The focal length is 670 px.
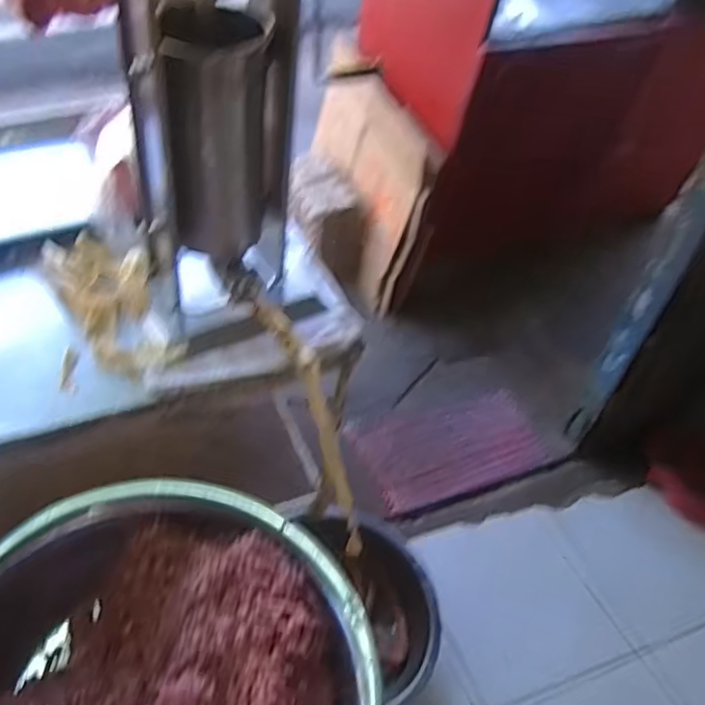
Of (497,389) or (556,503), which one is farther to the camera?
(497,389)

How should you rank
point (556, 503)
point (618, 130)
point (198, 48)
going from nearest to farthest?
point (198, 48), point (556, 503), point (618, 130)

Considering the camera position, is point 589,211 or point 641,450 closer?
point 641,450

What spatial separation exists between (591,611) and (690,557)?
1.008 ft

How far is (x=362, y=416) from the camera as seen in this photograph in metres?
1.894

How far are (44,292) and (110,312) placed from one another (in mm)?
158

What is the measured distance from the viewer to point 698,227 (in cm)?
129.3

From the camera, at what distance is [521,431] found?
1880mm

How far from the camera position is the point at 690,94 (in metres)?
1.782

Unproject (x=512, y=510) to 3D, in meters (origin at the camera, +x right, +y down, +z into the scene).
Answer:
(0.386, 0.393, 1.682)

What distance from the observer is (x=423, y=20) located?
181.7 cm

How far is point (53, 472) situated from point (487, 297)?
4.416 ft

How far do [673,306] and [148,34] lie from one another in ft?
3.579

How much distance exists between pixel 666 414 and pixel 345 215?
102.8 centimetres

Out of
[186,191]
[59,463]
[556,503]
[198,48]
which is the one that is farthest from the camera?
[556,503]

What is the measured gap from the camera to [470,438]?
73.69 inches

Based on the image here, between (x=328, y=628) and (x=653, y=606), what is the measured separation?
1003 millimetres

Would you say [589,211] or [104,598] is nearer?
[104,598]

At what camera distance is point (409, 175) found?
1.993 m

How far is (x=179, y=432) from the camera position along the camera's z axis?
4.982 ft

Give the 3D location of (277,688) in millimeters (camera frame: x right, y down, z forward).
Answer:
(-96, 430, 818)

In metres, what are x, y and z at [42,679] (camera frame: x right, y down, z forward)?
(-0.444, 0.468, 0.875)

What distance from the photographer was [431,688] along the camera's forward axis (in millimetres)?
1264
